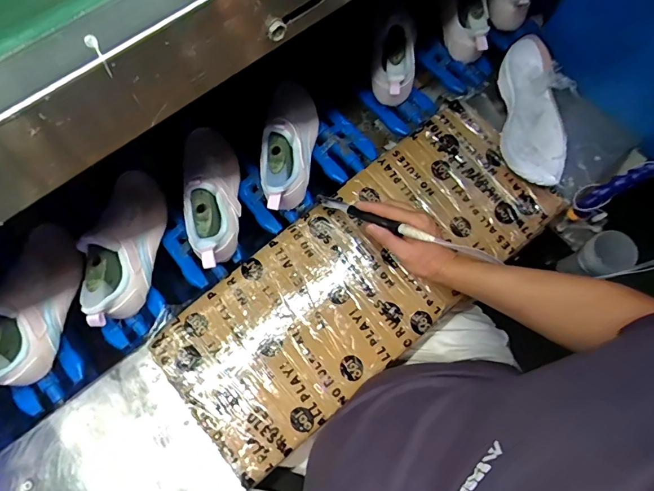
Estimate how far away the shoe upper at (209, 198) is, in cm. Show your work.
Edges: (212, 129), (211, 268)
Physical size: about 20.5 cm
Size in the image = sqrt((212 - 211)^2 + (268 - 129)^2) = 139 px
Focal length: about 420 px
Distance = focal length * physical size / size in the image = 420 * 20.5 / 139 = 61.9 cm
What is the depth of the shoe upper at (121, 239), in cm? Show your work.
Edges: (137, 170), (98, 327)
Physical size: about 22.9 cm
Size in the image = sqrt((137 - 98)^2 + (327 - 170)^2) = 162 px
Distance = focal length * physical size / size in the image = 420 * 22.9 / 162 = 59.4 cm
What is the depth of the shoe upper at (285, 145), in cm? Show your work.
Edges: (299, 84), (274, 210)
Physical size: about 19.6 cm
Size in the image = sqrt((299 - 274)^2 + (210 - 84)^2) = 128 px
Distance = focal length * physical size / size in the image = 420 * 19.6 / 128 = 64.3 cm
